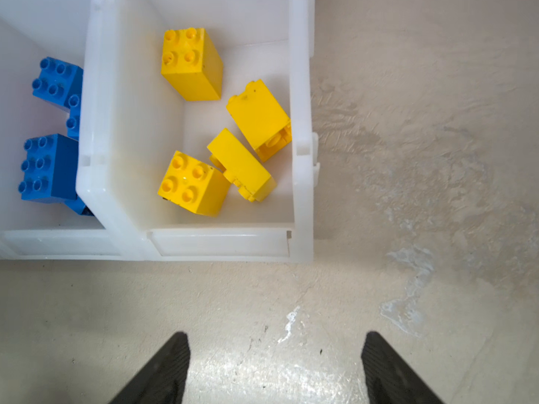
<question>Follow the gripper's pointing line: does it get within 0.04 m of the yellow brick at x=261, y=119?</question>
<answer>no</answer>
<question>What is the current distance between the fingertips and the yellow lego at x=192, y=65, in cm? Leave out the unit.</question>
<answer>17.6</answer>
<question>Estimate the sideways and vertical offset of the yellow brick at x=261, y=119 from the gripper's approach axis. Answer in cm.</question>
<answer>left 0.8, up 6.0</answer>
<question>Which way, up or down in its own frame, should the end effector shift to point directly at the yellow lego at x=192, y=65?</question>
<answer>up</answer>
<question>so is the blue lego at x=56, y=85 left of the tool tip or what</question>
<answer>yes</answer>
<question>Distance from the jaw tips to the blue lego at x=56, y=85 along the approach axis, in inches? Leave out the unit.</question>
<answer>5.8</answer>
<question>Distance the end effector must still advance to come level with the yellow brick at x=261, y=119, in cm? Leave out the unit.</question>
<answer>11.9</answer>
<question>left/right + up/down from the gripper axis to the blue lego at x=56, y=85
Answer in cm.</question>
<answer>left 16.4, up 8.0</answer>
